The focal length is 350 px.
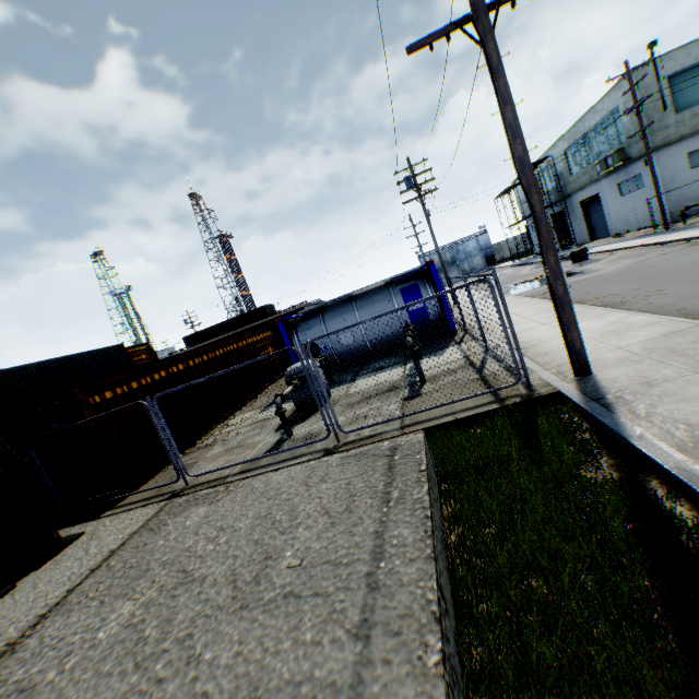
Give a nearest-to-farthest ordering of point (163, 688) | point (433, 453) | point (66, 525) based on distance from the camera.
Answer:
point (163, 688) < point (433, 453) < point (66, 525)

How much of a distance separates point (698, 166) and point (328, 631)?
32.8 meters

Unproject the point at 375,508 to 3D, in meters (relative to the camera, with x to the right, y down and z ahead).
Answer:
(0.27, 1.64, 3.61)

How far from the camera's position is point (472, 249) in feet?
189

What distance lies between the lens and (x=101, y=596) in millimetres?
3871

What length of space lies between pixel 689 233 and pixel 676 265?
726cm

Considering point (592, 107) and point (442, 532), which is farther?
point (592, 107)

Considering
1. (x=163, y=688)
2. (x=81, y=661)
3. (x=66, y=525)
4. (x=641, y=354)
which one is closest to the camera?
(x=163, y=688)

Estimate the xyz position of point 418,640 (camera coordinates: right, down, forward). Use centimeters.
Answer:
(42, 177, 213)

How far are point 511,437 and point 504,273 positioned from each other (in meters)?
36.3

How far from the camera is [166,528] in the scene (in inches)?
196

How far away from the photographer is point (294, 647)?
2396 mm

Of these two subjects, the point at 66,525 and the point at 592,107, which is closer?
the point at 66,525

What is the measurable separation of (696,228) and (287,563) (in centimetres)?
2407

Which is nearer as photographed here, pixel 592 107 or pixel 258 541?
pixel 258 541

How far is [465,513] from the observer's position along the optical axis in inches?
152

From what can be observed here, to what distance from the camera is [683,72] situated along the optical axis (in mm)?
21531

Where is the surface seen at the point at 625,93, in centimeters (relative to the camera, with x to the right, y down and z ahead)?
(1664, -1546, 2109)

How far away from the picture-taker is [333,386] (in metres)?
12.6

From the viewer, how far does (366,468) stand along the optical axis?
14.9 feet

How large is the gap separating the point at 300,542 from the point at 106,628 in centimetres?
196

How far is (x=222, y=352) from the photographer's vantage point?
1467cm

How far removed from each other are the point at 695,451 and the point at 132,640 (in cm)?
553
